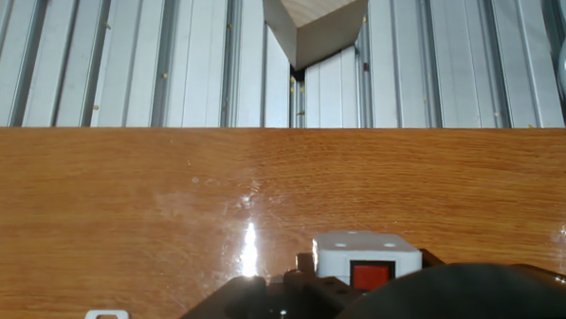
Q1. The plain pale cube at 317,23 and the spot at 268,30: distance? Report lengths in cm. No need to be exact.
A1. 6cm

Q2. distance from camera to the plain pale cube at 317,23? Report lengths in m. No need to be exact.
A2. 0.25m

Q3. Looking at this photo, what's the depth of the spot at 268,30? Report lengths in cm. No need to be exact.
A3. 30cm

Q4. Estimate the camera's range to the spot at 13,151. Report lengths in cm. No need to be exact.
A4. 28cm

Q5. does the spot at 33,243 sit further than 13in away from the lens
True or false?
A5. false

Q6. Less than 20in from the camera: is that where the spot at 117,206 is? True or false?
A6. true

